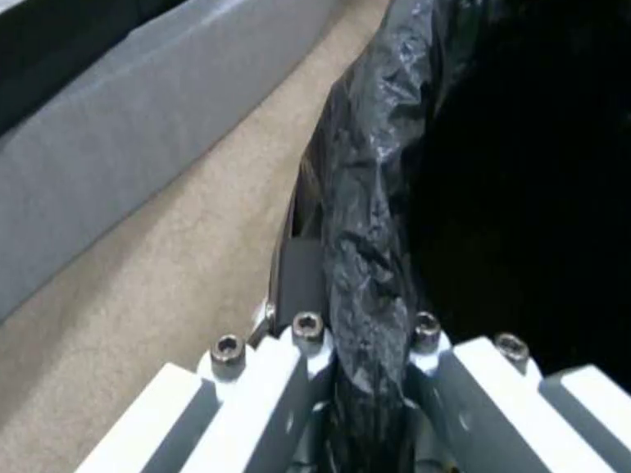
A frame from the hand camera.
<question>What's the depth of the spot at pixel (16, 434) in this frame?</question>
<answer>43 centimeters</answer>
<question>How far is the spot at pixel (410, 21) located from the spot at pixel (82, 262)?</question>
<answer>56 centimeters</answer>
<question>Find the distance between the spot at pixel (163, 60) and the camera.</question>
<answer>54 centimeters</answer>
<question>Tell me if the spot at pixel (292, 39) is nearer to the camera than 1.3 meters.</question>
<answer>yes</answer>
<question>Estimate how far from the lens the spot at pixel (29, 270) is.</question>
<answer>50 centimeters</answer>
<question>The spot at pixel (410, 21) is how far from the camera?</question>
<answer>13 centimeters</answer>
